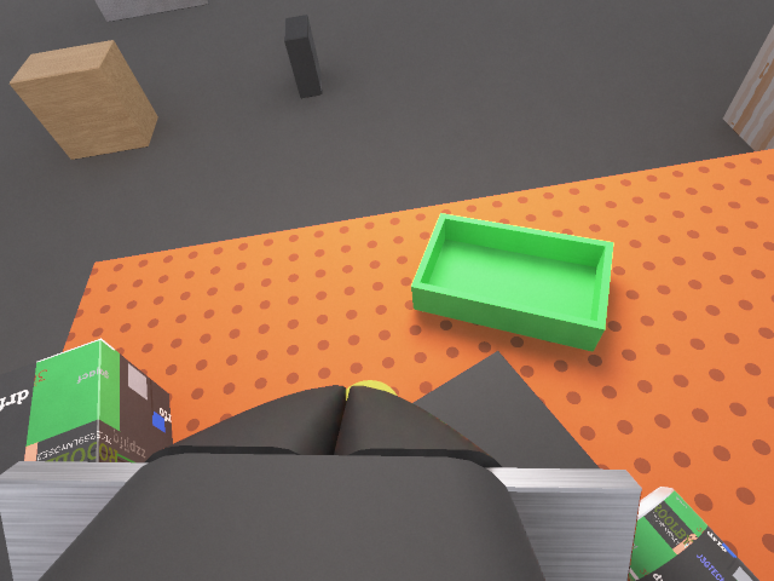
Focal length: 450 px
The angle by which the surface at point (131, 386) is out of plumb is 0°.
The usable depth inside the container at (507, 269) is 2.8 cm.
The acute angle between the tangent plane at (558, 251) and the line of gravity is 0°.
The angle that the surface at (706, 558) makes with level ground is 8°.
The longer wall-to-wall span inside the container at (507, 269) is 13.9 cm.
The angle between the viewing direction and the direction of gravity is 37°.
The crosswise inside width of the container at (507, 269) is 7.7 cm.
